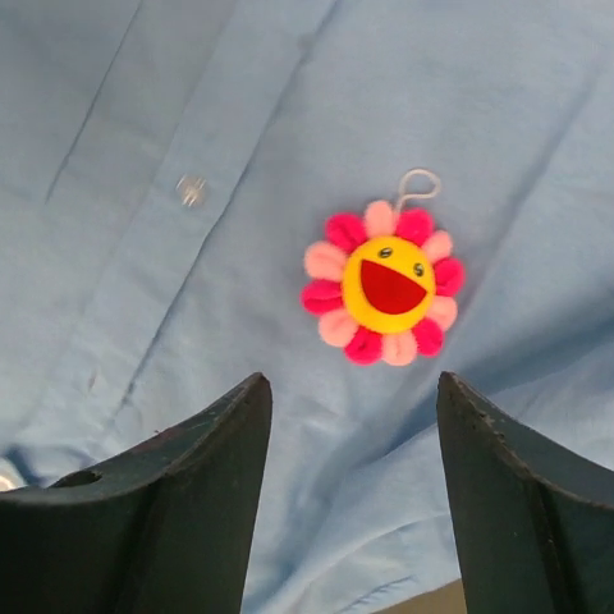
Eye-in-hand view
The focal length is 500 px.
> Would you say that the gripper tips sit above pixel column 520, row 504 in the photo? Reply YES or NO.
YES.
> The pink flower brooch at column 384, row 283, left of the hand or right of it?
right
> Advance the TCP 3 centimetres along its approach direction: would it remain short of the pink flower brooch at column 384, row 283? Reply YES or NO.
YES.
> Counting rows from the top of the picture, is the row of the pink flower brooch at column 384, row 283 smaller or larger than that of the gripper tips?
Smaller.
